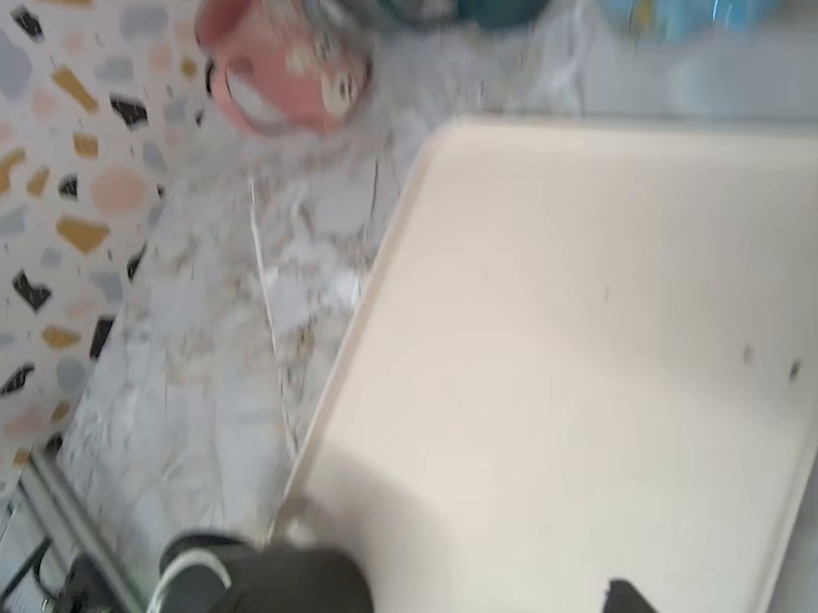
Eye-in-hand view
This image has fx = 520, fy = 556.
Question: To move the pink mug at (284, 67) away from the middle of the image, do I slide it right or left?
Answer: Left

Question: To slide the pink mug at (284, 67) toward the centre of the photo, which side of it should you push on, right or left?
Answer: Left

